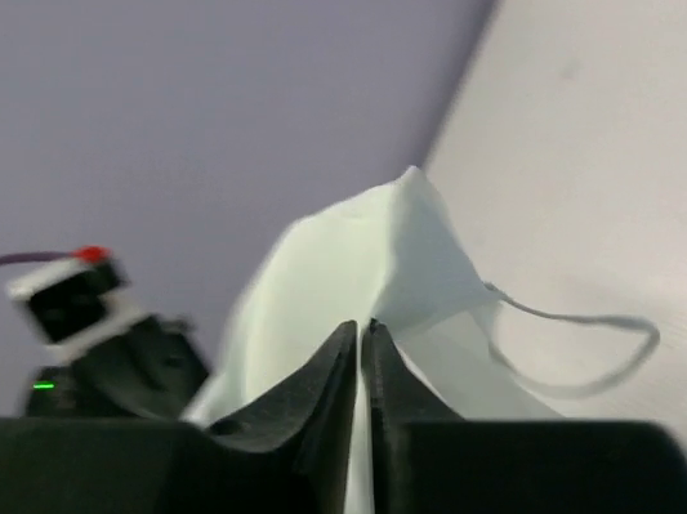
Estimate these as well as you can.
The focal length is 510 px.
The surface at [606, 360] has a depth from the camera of 38.6 centimeters.
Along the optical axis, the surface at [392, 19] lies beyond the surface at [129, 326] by 46.4 centimeters.
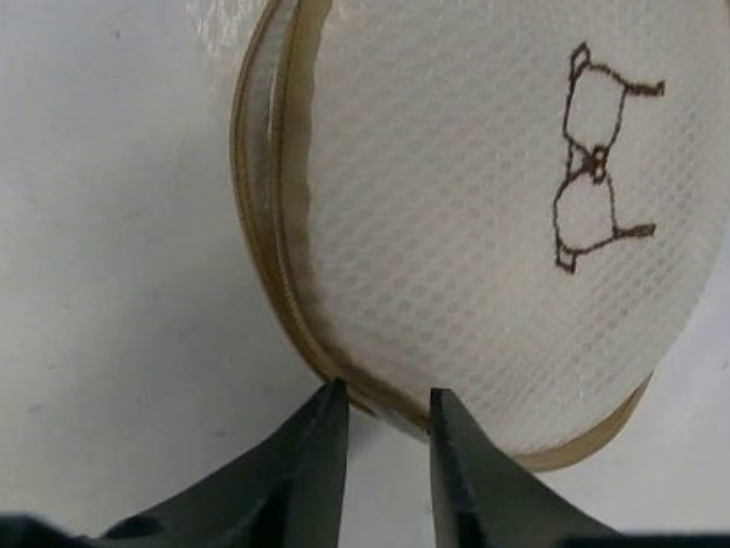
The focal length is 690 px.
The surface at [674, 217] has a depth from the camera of 18.8 centimeters.
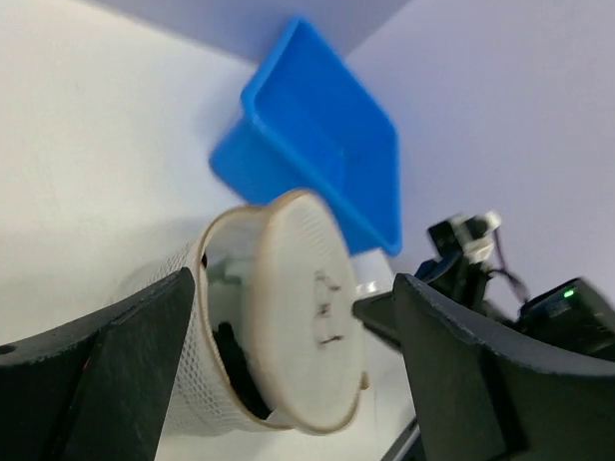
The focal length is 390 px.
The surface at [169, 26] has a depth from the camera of 59.5 centimeters.
